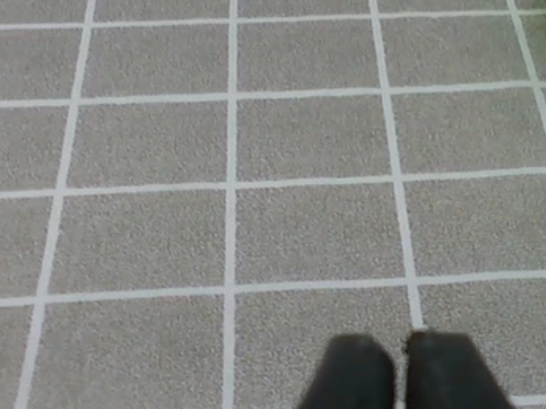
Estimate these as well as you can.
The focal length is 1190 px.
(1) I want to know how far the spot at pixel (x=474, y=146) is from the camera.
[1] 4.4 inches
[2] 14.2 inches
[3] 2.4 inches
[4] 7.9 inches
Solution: [2]
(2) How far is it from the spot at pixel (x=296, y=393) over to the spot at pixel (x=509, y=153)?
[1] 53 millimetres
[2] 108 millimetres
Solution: [2]
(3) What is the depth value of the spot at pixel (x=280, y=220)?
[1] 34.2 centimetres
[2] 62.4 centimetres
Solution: [1]
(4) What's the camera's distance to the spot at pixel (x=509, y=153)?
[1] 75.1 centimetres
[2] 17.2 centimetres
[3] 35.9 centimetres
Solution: [3]
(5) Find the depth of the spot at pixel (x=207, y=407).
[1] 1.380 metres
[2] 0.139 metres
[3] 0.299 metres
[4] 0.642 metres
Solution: [3]
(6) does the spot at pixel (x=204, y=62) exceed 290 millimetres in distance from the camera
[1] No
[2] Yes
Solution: [2]
